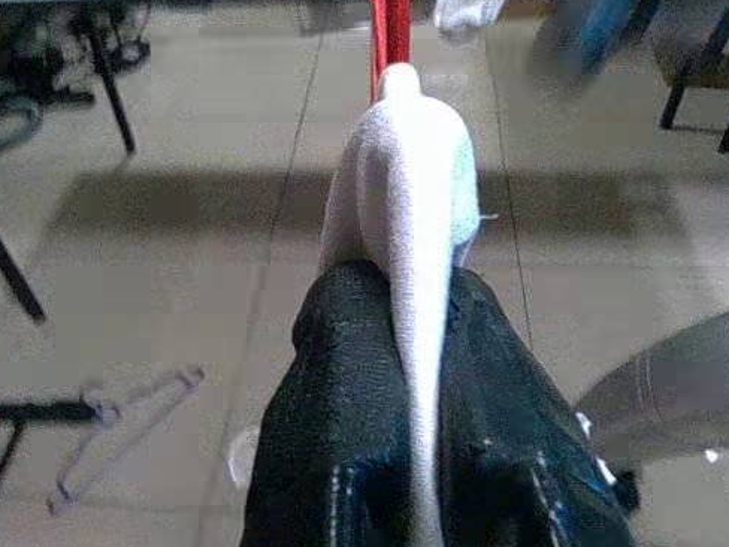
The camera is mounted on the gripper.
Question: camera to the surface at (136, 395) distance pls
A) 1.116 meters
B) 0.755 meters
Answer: A)

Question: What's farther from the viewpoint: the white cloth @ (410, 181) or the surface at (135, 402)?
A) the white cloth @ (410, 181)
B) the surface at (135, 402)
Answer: B)

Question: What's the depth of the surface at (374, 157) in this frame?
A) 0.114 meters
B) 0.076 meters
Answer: B)

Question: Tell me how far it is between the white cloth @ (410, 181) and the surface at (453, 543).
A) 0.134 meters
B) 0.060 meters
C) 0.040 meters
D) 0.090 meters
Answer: C)

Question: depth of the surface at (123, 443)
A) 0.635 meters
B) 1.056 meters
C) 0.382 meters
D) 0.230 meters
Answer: B)

